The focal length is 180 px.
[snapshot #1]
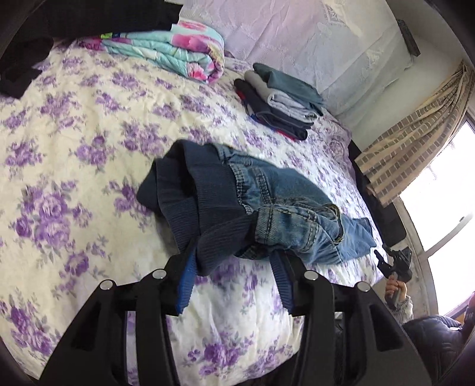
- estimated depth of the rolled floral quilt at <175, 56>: 343 mm
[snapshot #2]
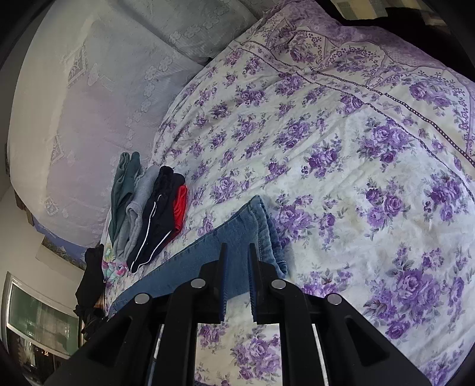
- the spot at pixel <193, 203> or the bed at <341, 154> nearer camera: The bed at <341, 154>
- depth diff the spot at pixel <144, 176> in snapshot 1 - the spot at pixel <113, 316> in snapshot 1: 131 mm
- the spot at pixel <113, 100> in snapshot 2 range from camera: 485 mm
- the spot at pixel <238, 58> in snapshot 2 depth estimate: 384 mm
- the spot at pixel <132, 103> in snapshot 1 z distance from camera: 229 mm
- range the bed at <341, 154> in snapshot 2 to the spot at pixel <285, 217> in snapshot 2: 104 mm
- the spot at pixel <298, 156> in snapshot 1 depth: 535 mm
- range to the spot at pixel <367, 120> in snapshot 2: 173 mm
